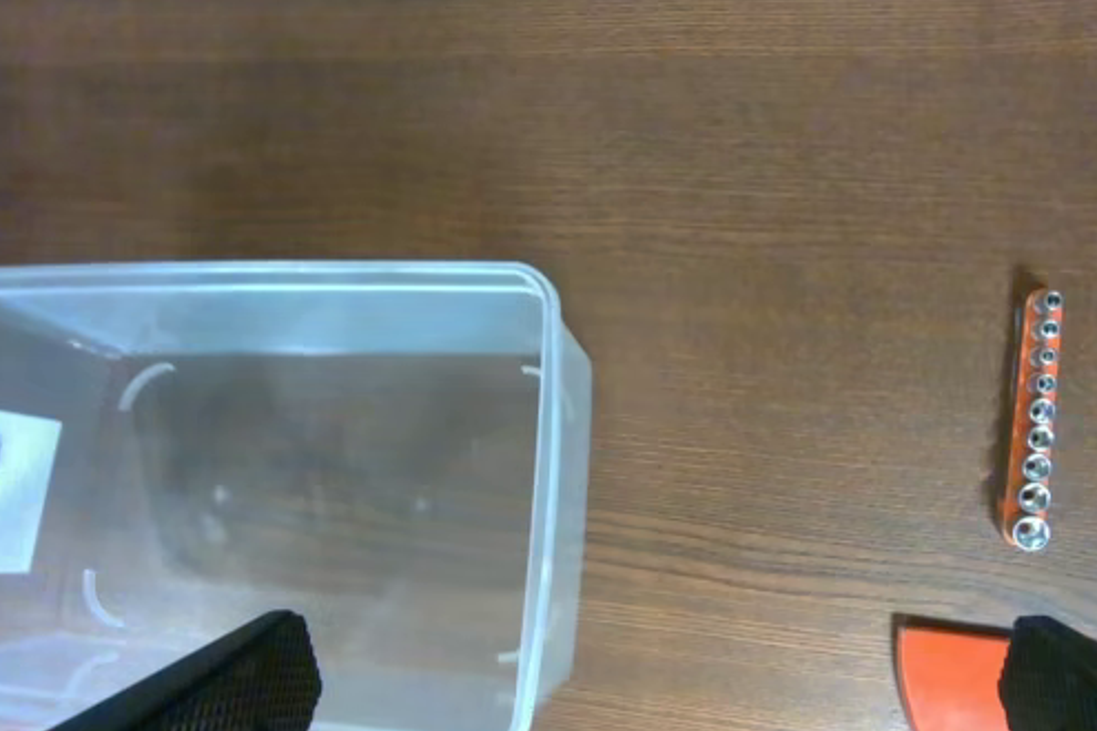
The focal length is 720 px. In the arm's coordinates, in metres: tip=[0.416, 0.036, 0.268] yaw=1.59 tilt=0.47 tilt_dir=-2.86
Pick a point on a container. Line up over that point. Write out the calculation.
Container: at (286, 433)
Going straight down, the gripper lands at: (726, 466)
Gap right in the picture: about -0.248 m
Gap up in the picture: about 0.015 m
Picture right, in the arm's axes = (cos(yaw), sin(yaw)) = (cos(1.59), sin(1.59)) = (-0.019, 1.000)
Picture up, in the arm's axes = (-sin(yaw), cos(yaw)) = (-1.000, -0.019)
Move = gap right * picture right + gap up * picture up = -0.248 * (-0.019, 1.000) + 0.015 * (-1.000, -0.019) = (-0.010, -0.248) m
Goal = tip + move = (0.416, 0.036) + (-0.010, -0.248) = (0.406, -0.212) m
Length of the move = sqrt((-0.010)^2 + (-0.248)^2) = 0.248 m
Already lined up (within 0.02 m)? 0.248 >= 0.02, so no
